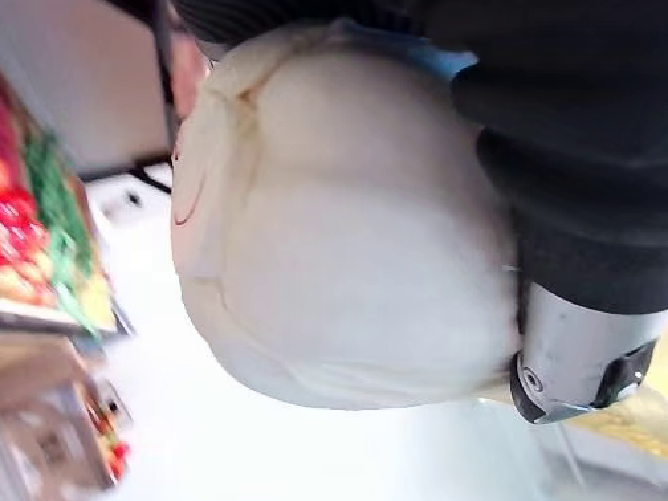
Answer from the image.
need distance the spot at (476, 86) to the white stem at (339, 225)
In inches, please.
approx. 1.5in
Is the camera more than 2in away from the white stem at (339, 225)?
yes
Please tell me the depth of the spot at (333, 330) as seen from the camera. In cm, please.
approx. 9.3cm
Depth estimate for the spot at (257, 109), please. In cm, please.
approx. 9.5cm
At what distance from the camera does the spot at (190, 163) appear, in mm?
approx. 105mm
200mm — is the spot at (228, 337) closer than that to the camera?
yes
